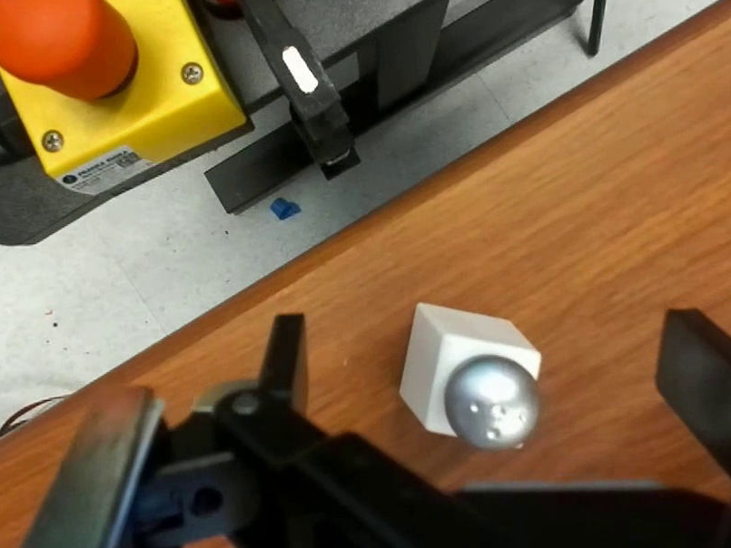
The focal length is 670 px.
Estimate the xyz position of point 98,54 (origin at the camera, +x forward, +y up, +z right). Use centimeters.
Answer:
(21.0, 6.9, -8.4)

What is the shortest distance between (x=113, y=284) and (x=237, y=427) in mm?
983

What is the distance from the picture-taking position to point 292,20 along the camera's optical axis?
0.298 m

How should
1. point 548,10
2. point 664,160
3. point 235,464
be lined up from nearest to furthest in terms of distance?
1. point 235,464
2. point 664,160
3. point 548,10

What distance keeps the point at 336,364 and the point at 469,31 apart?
805 mm

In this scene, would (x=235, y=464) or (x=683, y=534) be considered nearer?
(x=683, y=534)

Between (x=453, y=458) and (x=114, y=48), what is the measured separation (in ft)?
0.628

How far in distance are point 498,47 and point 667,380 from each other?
87.8 cm

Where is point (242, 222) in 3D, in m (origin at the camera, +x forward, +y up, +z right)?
(1.026, 0.079, -0.188)

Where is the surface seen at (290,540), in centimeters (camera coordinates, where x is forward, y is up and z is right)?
(9.8, -3.9, -1.1)

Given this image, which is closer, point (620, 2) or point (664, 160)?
point (664, 160)

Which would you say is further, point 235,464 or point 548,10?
point 548,10

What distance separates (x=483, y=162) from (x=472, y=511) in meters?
0.196

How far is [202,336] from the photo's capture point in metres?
0.263

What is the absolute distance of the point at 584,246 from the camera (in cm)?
25.8

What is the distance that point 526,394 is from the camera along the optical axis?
195 millimetres

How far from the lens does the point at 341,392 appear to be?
10.28 inches

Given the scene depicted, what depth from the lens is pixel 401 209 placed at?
0.857 feet

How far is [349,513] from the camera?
0.275 feet

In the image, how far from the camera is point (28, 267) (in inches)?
39.88

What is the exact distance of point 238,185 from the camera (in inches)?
40.11

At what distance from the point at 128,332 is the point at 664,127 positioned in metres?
0.920

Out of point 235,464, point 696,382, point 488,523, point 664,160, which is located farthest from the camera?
point 664,160
